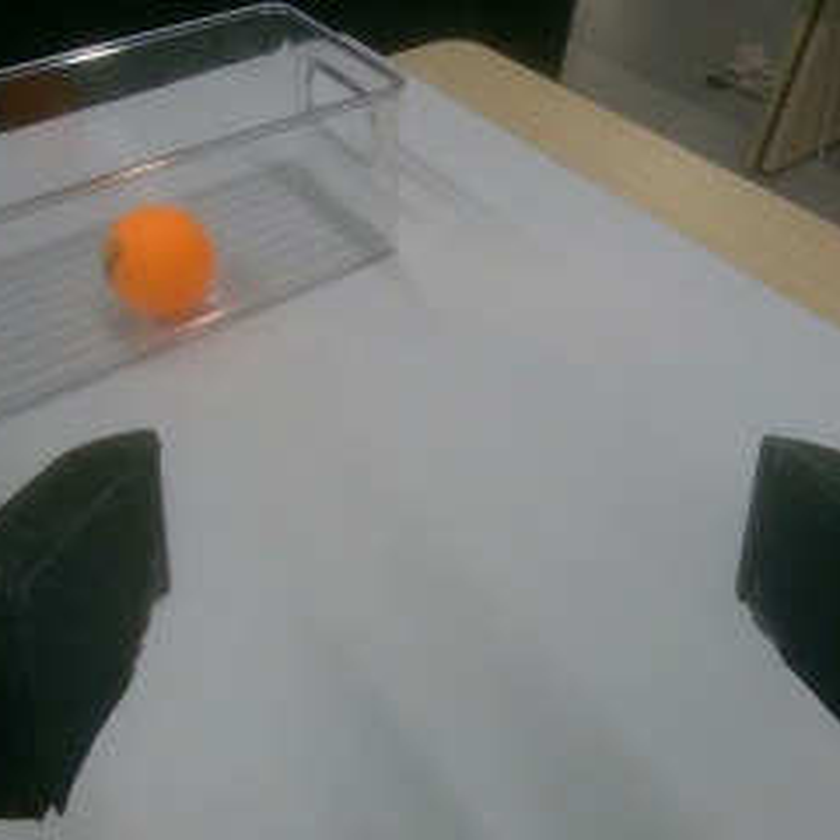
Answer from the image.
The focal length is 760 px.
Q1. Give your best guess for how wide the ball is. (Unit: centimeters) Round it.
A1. 4 centimeters

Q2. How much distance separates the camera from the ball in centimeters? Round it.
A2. 26 centimeters

